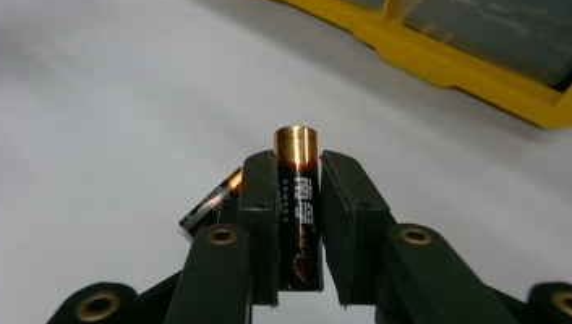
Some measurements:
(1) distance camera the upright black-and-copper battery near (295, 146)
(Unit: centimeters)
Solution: Somewhere near 9.5 cm.
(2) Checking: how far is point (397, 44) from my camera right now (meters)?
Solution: It's 0.253 m away.
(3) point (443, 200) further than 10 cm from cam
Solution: yes
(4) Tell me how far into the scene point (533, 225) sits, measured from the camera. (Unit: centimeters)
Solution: 19.6 cm.
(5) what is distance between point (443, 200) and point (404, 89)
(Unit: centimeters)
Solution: Around 8.8 cm, point to point.
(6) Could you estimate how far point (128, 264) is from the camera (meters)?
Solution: Point (128, 264) sits about 0.194 m away.
